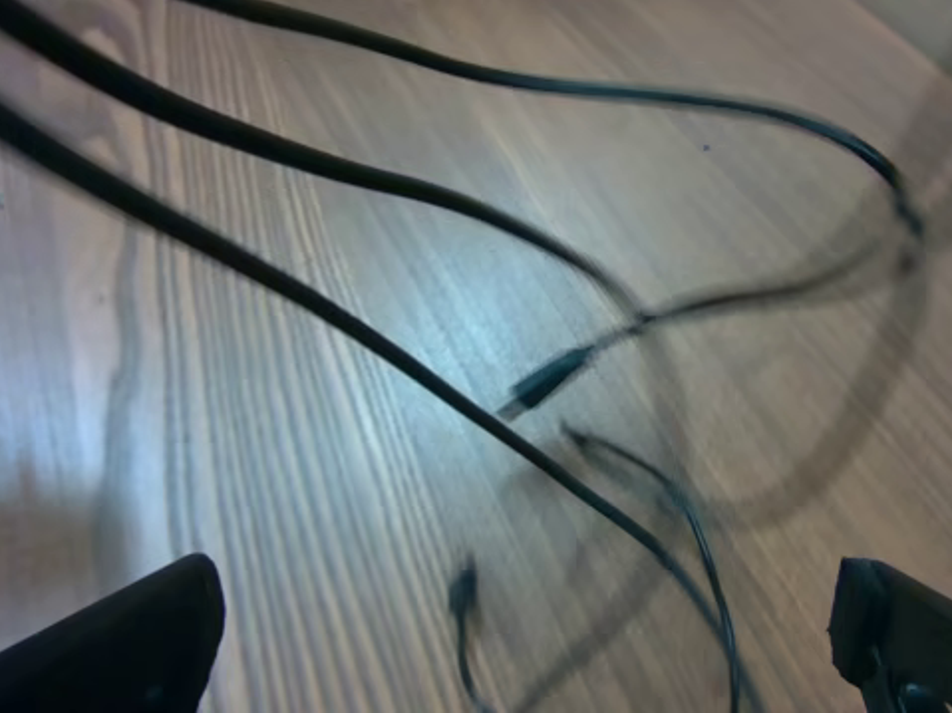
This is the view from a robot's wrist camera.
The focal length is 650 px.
**Question:** The small plug at column 533, row 388: still ahead of the fingertips after they advance 40 cm in the direction they face?
A: No
B: Yes
**Answer:** A: No

